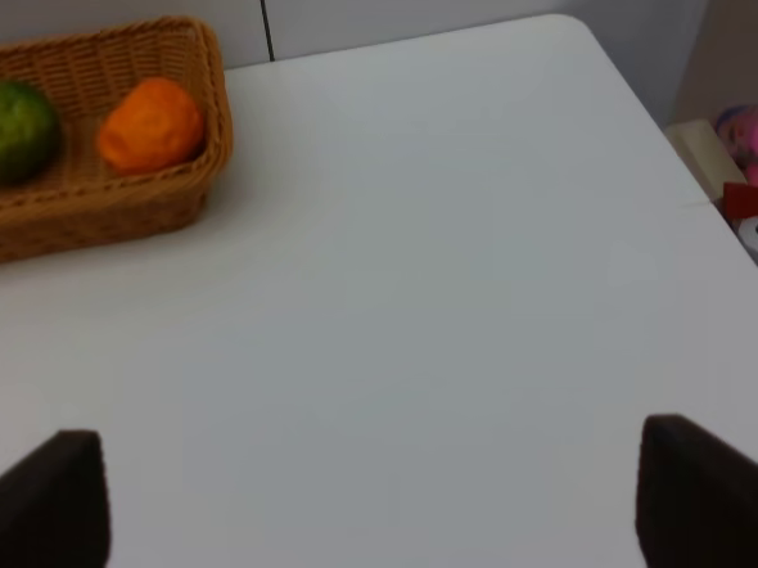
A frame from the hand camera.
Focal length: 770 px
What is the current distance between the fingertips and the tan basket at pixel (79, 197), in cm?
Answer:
40.8
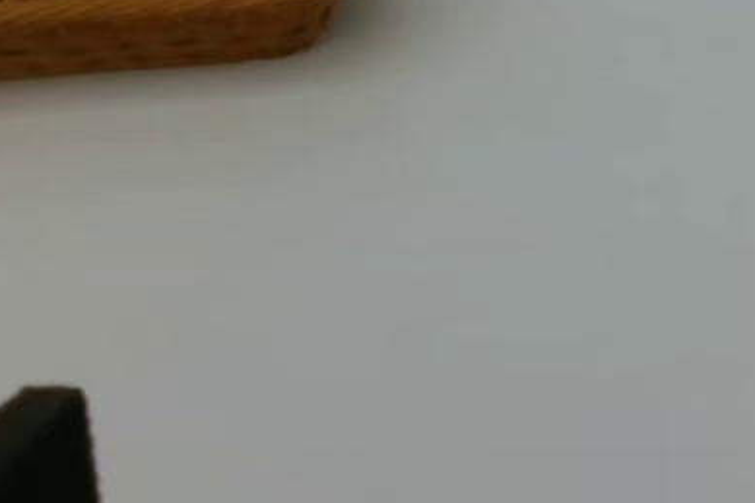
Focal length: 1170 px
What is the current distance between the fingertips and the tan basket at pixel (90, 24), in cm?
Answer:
42.8
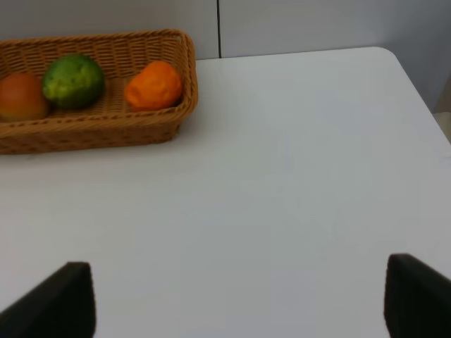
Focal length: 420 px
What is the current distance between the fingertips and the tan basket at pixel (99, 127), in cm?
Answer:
40.4
